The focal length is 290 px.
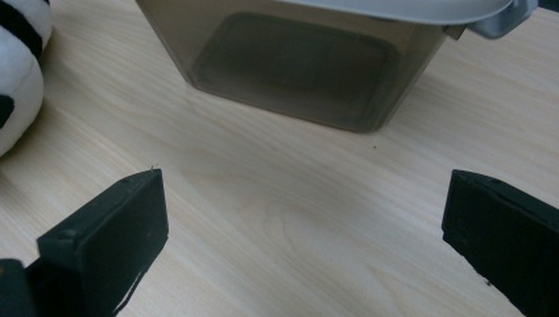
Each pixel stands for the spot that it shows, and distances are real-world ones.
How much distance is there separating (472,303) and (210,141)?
0.219 metres

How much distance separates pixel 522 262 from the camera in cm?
6.3

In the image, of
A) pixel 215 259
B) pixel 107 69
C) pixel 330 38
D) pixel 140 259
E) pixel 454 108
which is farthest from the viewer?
pixel 107 69

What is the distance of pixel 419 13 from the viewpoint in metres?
0.131

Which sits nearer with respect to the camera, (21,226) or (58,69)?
(21,226)

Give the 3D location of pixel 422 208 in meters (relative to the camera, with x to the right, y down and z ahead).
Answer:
(0.106, 0.037, 0.210)

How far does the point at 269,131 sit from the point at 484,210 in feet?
0.620

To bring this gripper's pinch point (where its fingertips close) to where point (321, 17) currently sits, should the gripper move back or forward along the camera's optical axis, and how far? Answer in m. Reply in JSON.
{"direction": "forward", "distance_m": 0.040}

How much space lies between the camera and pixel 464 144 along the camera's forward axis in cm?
23.3

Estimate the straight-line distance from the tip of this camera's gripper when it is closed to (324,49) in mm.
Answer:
95

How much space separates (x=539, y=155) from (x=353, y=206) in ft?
0.515

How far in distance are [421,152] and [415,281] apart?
10.0 centimetres

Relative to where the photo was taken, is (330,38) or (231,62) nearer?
(330,38)

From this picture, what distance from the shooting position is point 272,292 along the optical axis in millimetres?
188

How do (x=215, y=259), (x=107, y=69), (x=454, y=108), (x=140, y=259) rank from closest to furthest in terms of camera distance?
1. (x=140, y=259)
2. (x=215, y=259)
3. (x=454, y=108)
4. (x=107, y=69)

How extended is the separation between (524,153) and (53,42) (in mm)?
468

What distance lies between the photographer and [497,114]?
9.71 inches

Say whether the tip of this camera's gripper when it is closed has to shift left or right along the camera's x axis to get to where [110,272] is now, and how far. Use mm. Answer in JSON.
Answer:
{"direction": "left", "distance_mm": 45}

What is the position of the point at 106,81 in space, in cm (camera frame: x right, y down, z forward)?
(-17.2, -7.6, 28.3)

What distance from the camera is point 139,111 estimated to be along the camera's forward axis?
263mm

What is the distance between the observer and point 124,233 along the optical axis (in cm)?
6.5

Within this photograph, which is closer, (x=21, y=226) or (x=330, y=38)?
(x=330, y=38)

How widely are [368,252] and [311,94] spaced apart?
120mm

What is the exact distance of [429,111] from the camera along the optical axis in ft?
0.822

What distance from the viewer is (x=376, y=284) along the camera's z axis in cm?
18.7

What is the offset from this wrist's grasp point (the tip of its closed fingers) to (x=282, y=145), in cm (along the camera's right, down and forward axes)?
(-0.6, -1.7, 12.8)

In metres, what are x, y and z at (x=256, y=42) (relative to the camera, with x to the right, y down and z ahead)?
(-0.015, -0.075, 0.187)
